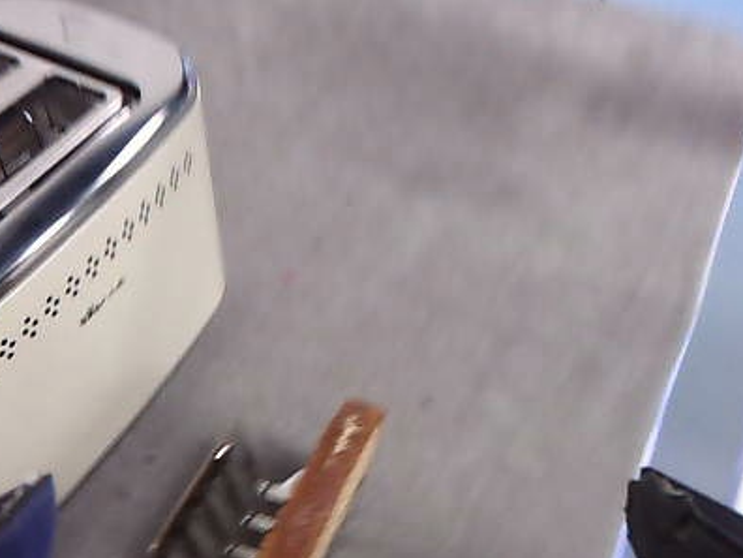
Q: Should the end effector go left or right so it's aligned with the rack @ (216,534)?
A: That's left.
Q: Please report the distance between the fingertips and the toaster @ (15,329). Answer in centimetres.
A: Around 26.6 centimetres, I'd say.
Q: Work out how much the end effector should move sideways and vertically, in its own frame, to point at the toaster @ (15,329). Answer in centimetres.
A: Move the gripper 13.8 centimetres to the left and 5.4 centimetres down.
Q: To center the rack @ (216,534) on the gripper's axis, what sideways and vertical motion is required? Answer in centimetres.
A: To center the rack @ (216,534) on the tool axis, the gripper moves 7.1 centimetres to the left and 19.6 centimetres down.
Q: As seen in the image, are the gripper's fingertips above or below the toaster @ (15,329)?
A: In the image, the gripper's fingertips are below the toaster @ (15,329).
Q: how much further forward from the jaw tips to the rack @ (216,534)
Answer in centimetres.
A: 28.1 centimetres from the fingertips.
